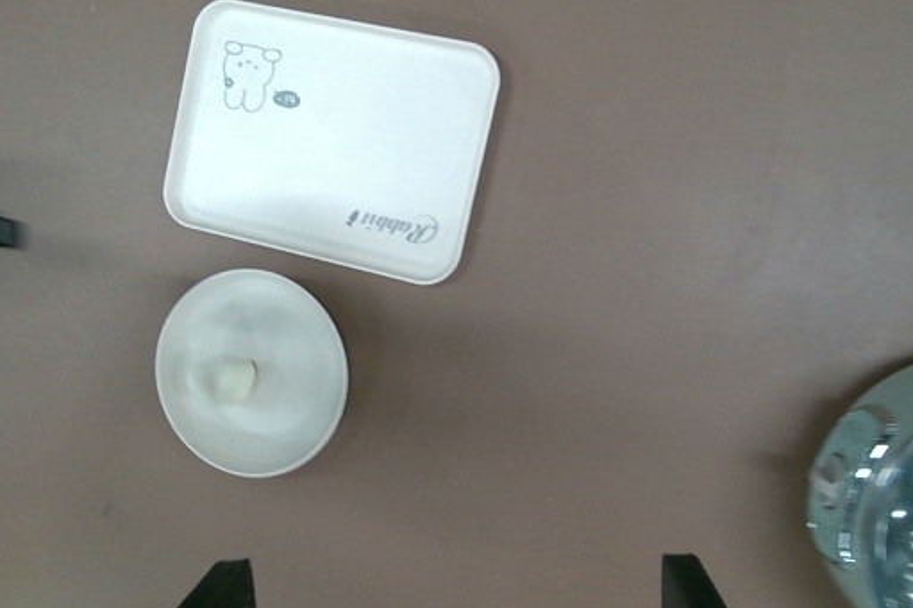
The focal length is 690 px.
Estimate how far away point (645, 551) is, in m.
0.62
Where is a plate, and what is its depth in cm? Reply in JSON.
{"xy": [286, 422], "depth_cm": 67.2}
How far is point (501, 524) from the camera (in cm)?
64.5
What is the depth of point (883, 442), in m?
0.47
